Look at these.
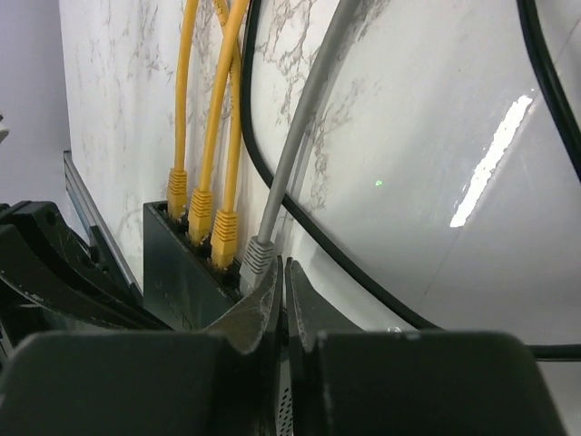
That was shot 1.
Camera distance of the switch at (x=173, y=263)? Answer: 9 inches
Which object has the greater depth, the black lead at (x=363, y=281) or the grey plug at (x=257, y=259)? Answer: The grey plug
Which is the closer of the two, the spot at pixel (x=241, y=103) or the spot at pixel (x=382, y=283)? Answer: The spot at pixel (x=382, y=283)
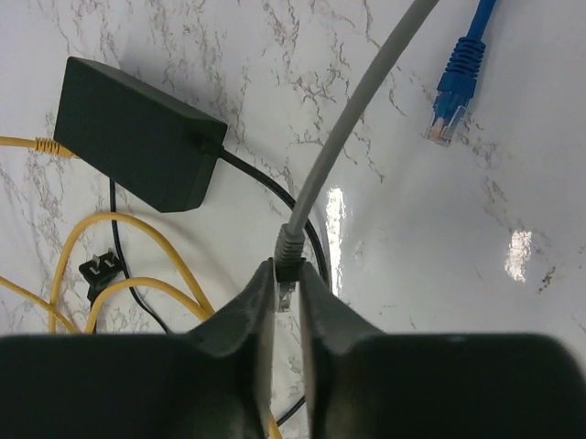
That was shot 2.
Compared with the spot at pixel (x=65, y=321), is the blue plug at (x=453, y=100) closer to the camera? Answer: Yes
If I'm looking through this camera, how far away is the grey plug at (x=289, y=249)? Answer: 5 inches
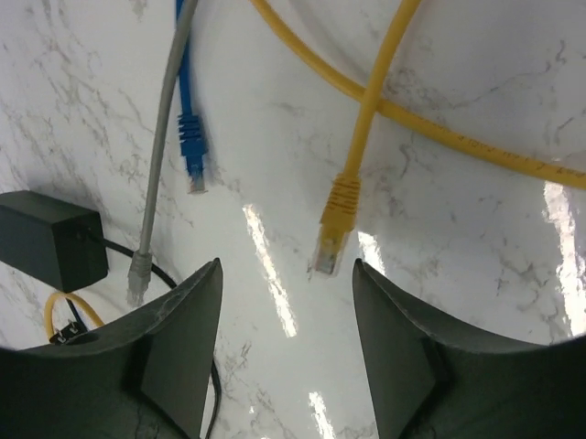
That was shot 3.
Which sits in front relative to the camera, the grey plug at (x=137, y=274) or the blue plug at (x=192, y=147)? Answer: The blue plug
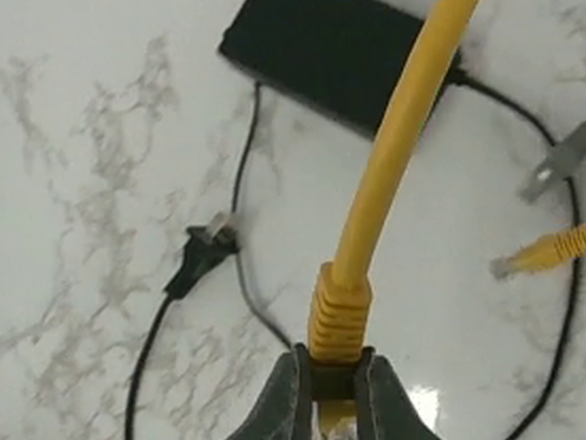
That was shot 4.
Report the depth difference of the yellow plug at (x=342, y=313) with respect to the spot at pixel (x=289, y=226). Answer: -11 inches
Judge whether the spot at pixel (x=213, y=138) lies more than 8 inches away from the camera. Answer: Yes
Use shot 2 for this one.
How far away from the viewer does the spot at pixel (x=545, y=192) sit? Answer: 6 inches
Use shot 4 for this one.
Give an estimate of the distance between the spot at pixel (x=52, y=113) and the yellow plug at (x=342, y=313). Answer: 17 inches
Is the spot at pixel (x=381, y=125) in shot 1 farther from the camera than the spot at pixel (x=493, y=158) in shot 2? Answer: No
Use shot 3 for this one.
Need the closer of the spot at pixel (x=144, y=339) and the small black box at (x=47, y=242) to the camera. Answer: The spot at pixel (x=144, y=339)
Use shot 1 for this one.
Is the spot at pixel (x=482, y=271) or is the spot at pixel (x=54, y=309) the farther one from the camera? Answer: The spot at pixel (x=54, y=309)
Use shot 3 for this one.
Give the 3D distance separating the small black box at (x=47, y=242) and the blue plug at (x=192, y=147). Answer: 6 inches
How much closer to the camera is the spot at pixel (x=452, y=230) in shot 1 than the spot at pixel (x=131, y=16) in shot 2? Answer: 5 inches
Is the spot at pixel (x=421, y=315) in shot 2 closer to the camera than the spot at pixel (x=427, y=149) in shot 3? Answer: No
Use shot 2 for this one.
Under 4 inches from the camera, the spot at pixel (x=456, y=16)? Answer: No
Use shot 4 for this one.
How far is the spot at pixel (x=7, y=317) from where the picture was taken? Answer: 20 inches
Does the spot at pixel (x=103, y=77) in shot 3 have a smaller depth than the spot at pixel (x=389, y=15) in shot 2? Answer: No
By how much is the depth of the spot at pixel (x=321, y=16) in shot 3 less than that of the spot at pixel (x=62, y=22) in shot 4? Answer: 15 inches
